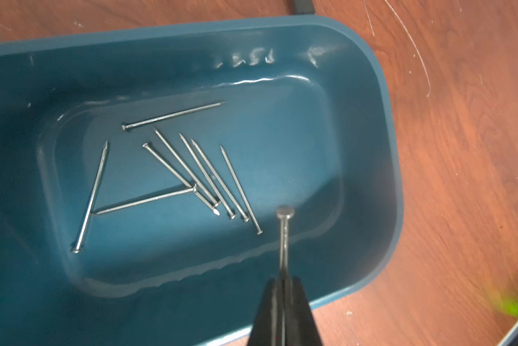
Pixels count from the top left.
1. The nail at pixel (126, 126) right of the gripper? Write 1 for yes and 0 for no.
0
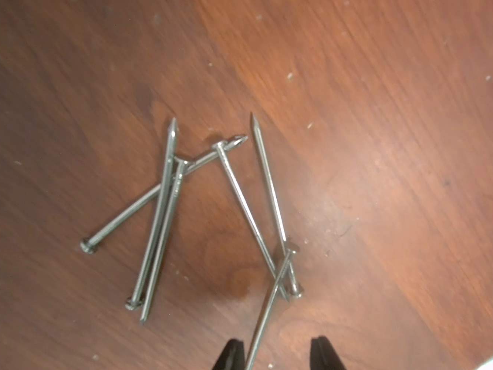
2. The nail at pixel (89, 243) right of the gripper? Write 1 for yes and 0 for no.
0
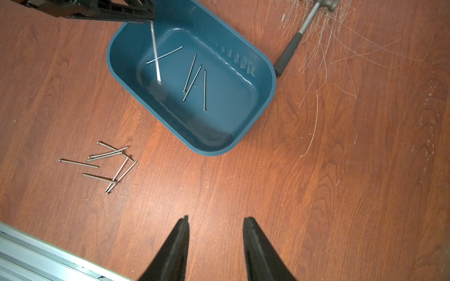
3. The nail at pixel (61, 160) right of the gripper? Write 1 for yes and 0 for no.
0
